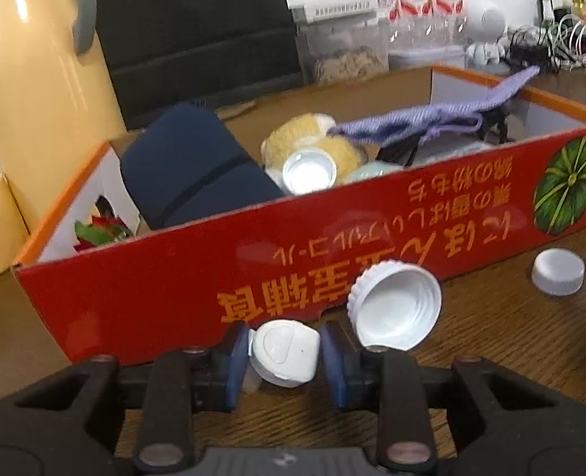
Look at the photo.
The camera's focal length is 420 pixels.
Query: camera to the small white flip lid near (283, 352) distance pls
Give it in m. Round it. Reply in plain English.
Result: The camera is separated from the small white flip lid near (283, 352) by 0.16m.
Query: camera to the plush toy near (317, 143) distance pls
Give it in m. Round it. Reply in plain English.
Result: The camera is separated from the plush toy near (317, 143) by 0.26m.
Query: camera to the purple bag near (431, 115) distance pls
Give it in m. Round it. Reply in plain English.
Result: The camera is separated from the purple bag near (431, 115) by 0.21m.
